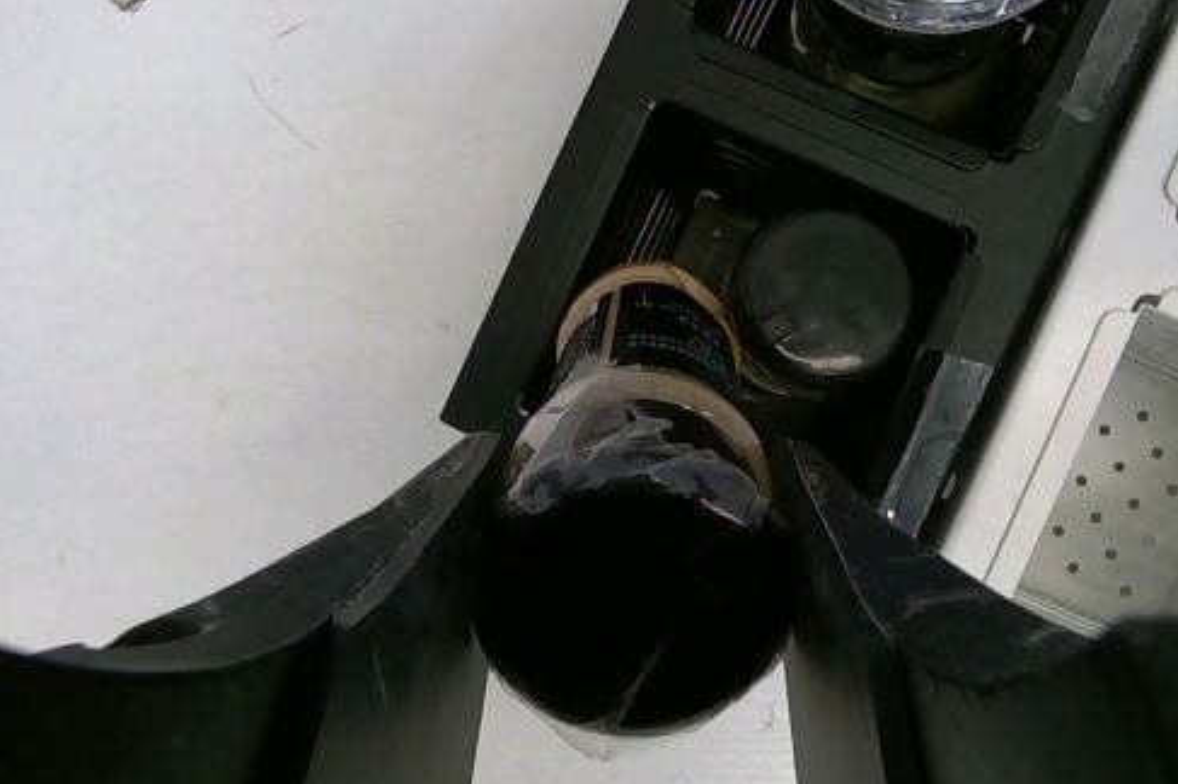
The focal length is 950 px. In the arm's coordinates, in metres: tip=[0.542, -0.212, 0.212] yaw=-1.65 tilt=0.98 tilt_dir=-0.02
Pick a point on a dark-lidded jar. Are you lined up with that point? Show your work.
Dark-lidded jar: pixel (632, 560)
Going straight down, the gripper lands at: (642, 459)
Gap right in the picture ≈ 0.004 m
Gap up in the picture ≈ -0.012 m
Picture right, in the arm's axes = (cos(yaw), sin(yaw)) = (cos(-1.65), sin(-1.65)) = (-0.079, -0.997)
Picture up, in the arm's axes = (-sin(yaw), cos(yaw)) = (0.997, -0.079)
Move = gap right × picture right + gap up × picture up = 0.004 × (-0.079, -0.997) + (-0.012) × (0.997, -0.079) = (-0.012, -0.003) m
Goal = tip + move = (0.542, -0.212) + (-0.012, -0.003) = (0.530, -0.215) m
Length of the move = √((-0.012)² + (-0.003)²) = 0.012 m
Lined up (within 0.02 m)? 0.012 < 0.02, so yes
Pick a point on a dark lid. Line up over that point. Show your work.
Dark lid: pixel (821, 306)
Going straight down, the gripper lands at: (642, 459)
Gap right in the picture ≈ 0.031 m
Gap up in the picture ≈ 0.032 m
Picture right, in the arm's axes = (cos(yaw), sin(yaw)) = (cos(-1.65), sin(-1.65)) = (-0.079, -0.997)
Picture up, in the arm's axes = (-sin(yaw), cos(yaw)) = (0.997, -0.079)
Move = gap right × picture right + gap up × picture up = 0.031 × (-0.079, -0.997) + 0.032 × (0.997, -0.079) = (0.029, -0.033) m
Goal = tip + move = (0.542, -0.212) + (0.029, -0.033) = (0.571, -0.245) m
Length of the move = √(0.029² + (-0.033)²) = 0.044 m
Lined up already (within 0.02 m)? 0.044 ≥ 0.02, so no
